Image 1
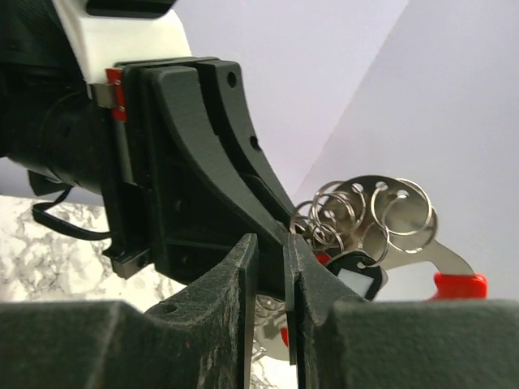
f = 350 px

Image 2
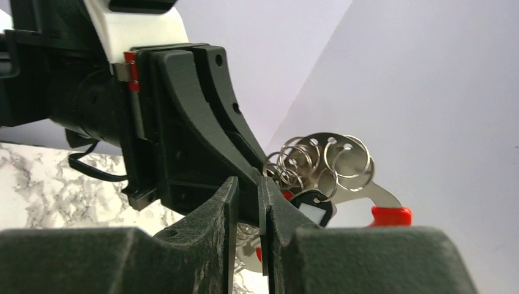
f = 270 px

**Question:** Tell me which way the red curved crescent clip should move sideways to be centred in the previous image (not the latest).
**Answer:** Left.

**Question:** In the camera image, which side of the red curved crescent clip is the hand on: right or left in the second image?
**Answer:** Left.

